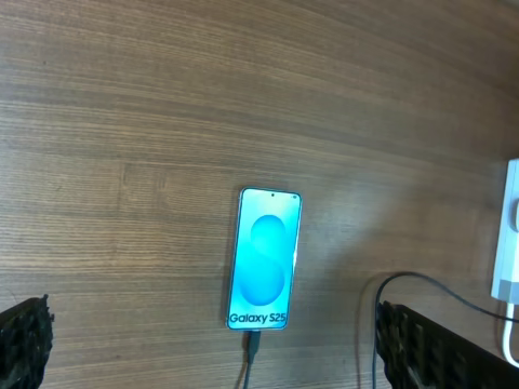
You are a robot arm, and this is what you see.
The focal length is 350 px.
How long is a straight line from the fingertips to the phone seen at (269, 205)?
About 274 millimetres.
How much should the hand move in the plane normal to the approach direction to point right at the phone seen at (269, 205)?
50 millimetres right, 97 millimetres down.
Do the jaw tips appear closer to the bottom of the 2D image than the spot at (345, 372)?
No.
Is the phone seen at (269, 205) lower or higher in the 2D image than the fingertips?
Higher.
